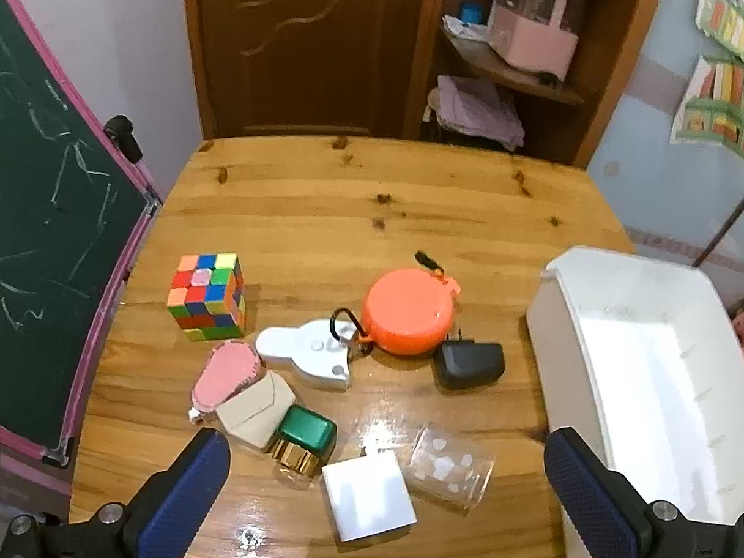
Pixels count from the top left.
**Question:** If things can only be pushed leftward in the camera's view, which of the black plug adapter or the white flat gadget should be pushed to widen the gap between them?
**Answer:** The white flat gadget

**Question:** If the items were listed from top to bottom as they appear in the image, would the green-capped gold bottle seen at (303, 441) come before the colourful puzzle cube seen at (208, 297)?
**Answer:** No

